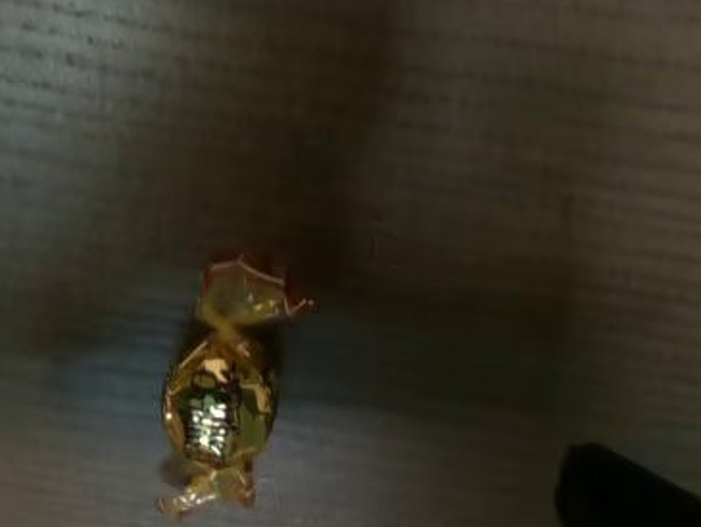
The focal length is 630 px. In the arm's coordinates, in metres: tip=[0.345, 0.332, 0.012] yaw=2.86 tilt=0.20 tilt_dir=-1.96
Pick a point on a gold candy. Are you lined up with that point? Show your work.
Gold candy: at (217, 393)
Where the gripper would land: (272, 402)
Gap right in the picture ~ -0.010 m
Gap up in the picture ~ 0.001 m
Picture right, in the arm's axes = (cos(yaw), sin(yaw)) = (cos(2.86), sin(2.86)) = (-0.961, 0.278)
Picture up, in the arm's axes = (-sin(yaw), cos(yaw)) = (-0.278, -0.961)
Move = gap right * picture right + gap up * picture up = -0.010 * (-0.961, 0.278) + 0.001 * (-0.278, -0.961) = (0.009, -0.004) m
Target = tip + move = (0.345, 0.332) + (0.009, -0.004) = (0.354, 0.328) m
Length of the move = sqrt(0.009**2 + (-0.004)**2) = 0.010 m
Lined up (within 0.02 m)? 0.010 < 0.02, so yes
